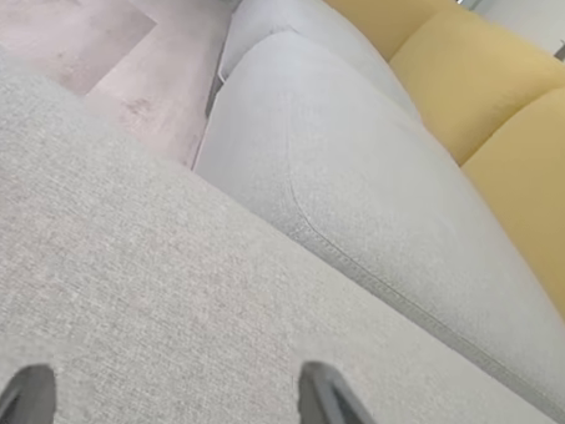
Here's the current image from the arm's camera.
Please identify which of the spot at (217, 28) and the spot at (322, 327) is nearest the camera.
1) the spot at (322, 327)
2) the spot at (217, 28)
1

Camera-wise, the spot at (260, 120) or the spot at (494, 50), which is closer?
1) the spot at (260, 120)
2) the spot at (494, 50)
1

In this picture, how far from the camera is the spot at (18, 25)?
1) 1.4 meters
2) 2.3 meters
1

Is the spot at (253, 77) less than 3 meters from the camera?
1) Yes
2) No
1

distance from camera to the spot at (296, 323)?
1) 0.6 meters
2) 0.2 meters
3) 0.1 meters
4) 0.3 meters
4

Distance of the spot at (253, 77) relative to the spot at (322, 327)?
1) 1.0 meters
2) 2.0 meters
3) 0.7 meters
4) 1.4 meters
1

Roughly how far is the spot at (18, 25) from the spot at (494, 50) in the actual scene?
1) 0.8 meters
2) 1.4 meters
2

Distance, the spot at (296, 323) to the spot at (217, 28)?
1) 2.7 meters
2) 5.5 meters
1

